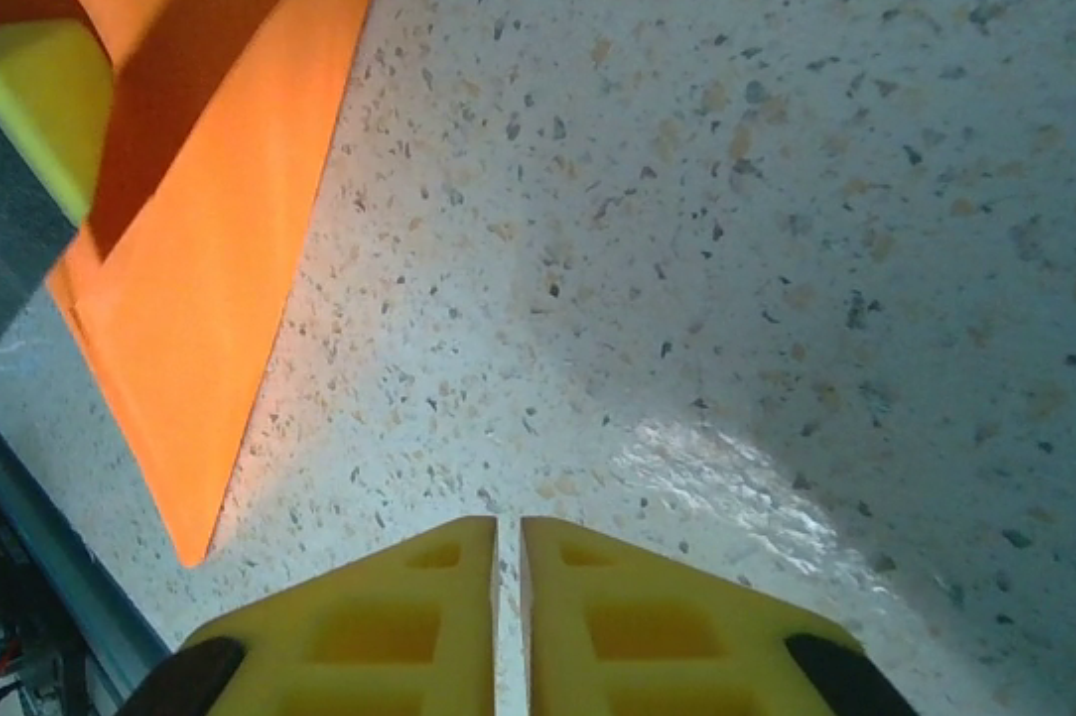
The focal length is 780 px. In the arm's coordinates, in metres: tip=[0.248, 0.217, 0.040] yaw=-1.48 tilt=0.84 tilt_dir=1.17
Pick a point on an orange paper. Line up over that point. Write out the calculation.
Orange paper: at (239, 141)
Going straight down, the gripper lands at: (660, 482)
Error right in the image ≈ -0.101 m
Error up in the image ≈ 0.055 m
Image right, in the arm's axes = (cos(yaw), sin(yaw)) = (cos(-1.48), sin(-1.48)) = (0.091, -0.996)
Image up, in the arm's axes = (-sin(yaw), cos(yaw)) = (0.996, 0.091)
Move = error right × image right + error up × image up = -0.101 × (0.091, -0.996) + 0.055 × (0.996, 0.091) = (0.046, 0.106) m
New position = tip + move = (0.248, 0.217) + (0.046, 0.106) = (0.294, 0.323) m
Length of the move = √(0.046² + 0.106²) = 0.116 m
Lined up already (within 0.02 m)? 0.116 ≥ 0.02, so no
